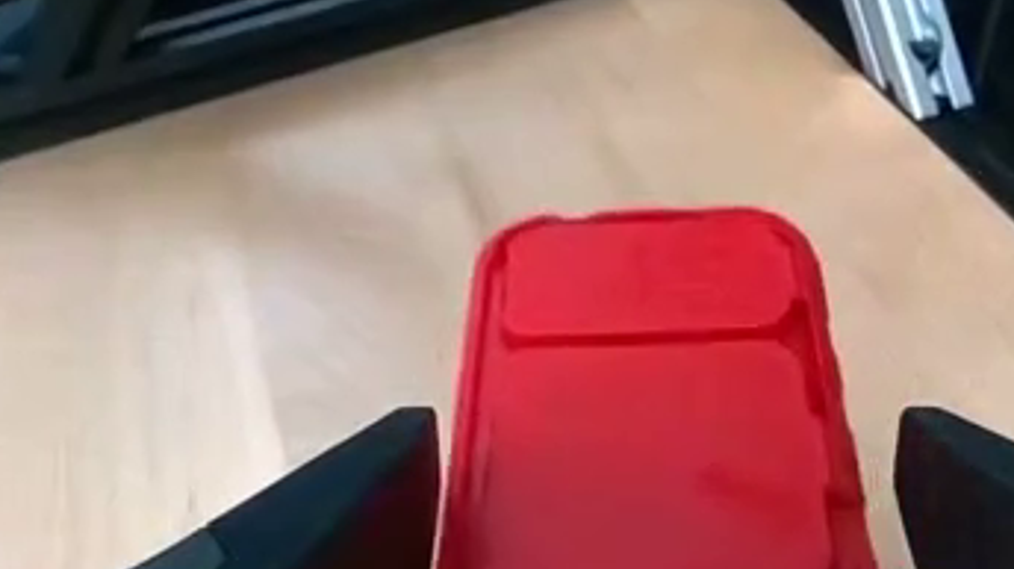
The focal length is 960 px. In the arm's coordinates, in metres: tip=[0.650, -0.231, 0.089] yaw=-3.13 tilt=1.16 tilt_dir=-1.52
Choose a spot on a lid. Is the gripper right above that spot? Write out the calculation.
Lid: pixel (658, 540)
Where the gripper would land: (665, 465)
Error right in the image ≈ -0.001 m
Error up in the image ≈ -0.011 m
Image right, in the arm's axes = (cos(yaw), sin(yaw)) = (cos(-3.13), sin(-3.13)) = (-1.000, -0.012)
Image up, in the arm's axes = (-sin(yaw), cos(yaw)) = (0.012, -1.000)
Move = error right × image right + error up × image up = -0.001 × (-1.000, -0.012) + (-0.011) × (0.012, -1.000) = (0.001, 0.011) m
New position = tip + move = (0.650, -0.231) + (0.001, 0.011) = (0.651, -0.220) m
Distance to move = √(0.001² + 0.011²) = 0.011 m
Lined up (within 0.02 m)? 0.011 < 0.02, so yes
